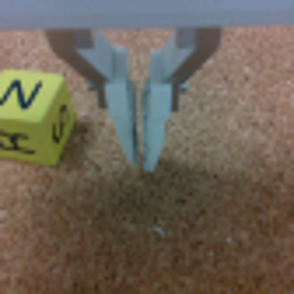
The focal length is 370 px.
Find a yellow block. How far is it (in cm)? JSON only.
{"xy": [36, 117], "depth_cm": 17.2}
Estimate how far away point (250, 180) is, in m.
0.19
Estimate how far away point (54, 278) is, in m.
0.16
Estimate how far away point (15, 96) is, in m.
0.18
